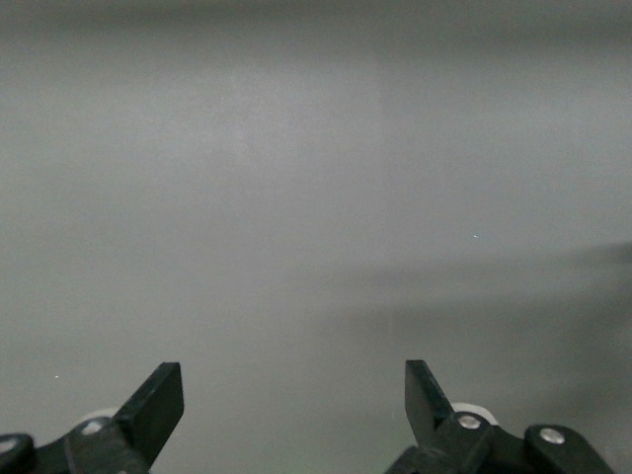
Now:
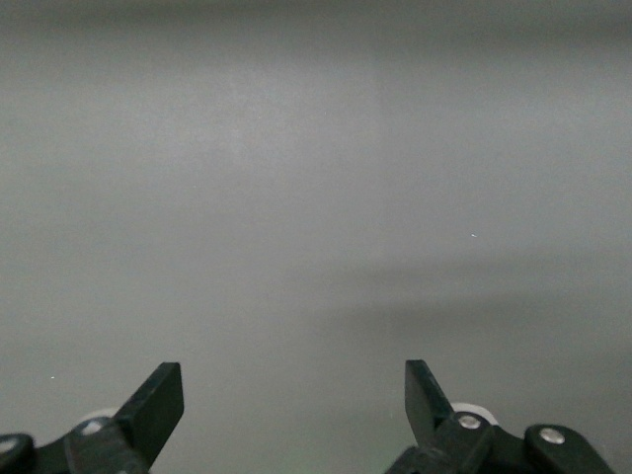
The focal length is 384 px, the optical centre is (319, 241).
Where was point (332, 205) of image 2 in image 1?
[334, 206]
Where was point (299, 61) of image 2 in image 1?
[302, 63]
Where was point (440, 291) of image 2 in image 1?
[443, 292]
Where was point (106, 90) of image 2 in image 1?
[111, 92]
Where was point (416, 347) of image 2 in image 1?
[417, 347]
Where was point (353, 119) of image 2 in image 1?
[355, 121]
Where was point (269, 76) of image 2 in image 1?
[272, 78]
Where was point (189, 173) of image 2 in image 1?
[192, 174]
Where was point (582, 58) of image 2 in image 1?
[584, 60]
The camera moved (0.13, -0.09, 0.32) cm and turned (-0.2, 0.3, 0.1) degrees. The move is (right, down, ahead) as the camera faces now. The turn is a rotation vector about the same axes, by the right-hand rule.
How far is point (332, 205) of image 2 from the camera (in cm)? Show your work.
In image 1: (334, 206)
Lens distortion: small
Without the rotation = (334, 206) rotated by (0.2, -0.3, -0.1) degrees = (332, 205)
Parallax in x = 332 - 332 = 0 px, too small to triangulate
Depth ≈ 58.4 cm
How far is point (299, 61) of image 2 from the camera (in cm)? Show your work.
In image 1: (302, 63)
Lens distortion: small
Without the rotation = (302, 63) rotated by (0.2, -0.3, -0.1) degrees = (300, 61)
Parallax in x = 300 - 299 = 1 px, too small to triangulate
Depth ≈ 55.0 cm
